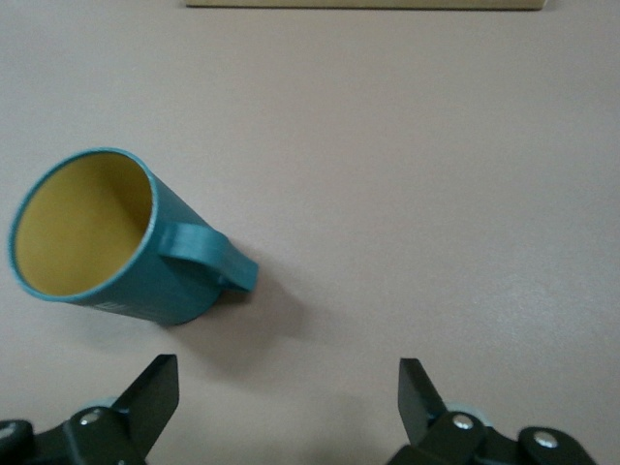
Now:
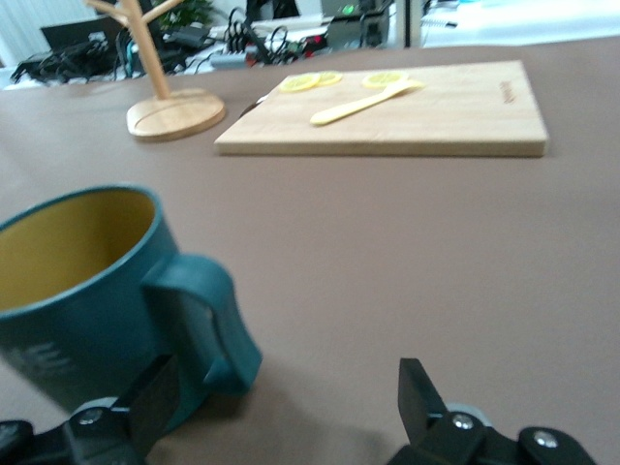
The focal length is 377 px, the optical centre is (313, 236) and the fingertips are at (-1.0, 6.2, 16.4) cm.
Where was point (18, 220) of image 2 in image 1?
[28, 201]
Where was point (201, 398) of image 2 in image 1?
[218, 293]
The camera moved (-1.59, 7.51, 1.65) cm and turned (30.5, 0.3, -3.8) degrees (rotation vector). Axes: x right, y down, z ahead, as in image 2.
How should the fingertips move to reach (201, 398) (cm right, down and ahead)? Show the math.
In image 1: (218, 293)
Lens distortion: small
Without the rotation = (218, 293) rotated by (-30.5, -0.3, 3.8) degrees = (178, 533)
Disparity in y = 533 − 398 = 135 px
Pixels from centre = 533 − 236 = 297 px
Depth = (focal length × move down − pixels from centre × move ahead) / disparity = (377 × 7.51 − 297 × 1.65) / 135 = (2831.27 − 490.05) / 135 = 2341.22 / 135 = 17.3 cm
Right of the camera = (x − centre x) × depth / focal length = (201 − 313) × 17.3 / 377 = -5.1 cm
Down from the camera = (y − centre y) × depth / focal length = (398 − 236) × 17.3 / 377 = 7.4 cm
Offset = (right, down, depth) − fingertips = (-5.1, 7.4, 17.3) − (-1.0, 6.2, 16.4) = (-4.1, 1.2, 0.9) cm
Would the fingertips close on that exact spot? maybe
